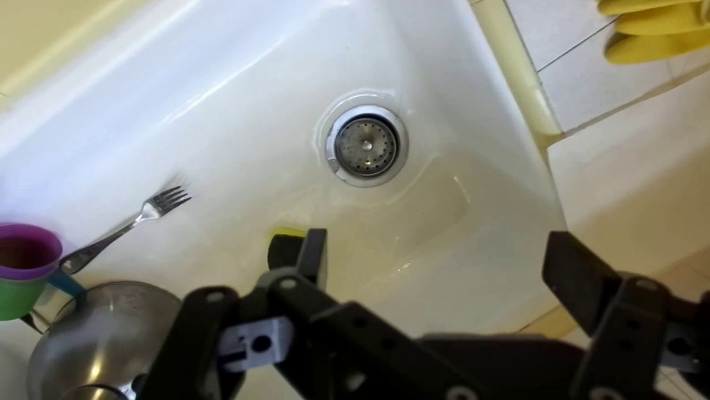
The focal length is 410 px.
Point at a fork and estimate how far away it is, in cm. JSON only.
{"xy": [173, 198], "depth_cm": 52.1}
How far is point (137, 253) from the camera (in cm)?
54.3
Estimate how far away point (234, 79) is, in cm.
47.9
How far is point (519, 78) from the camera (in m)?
0.36
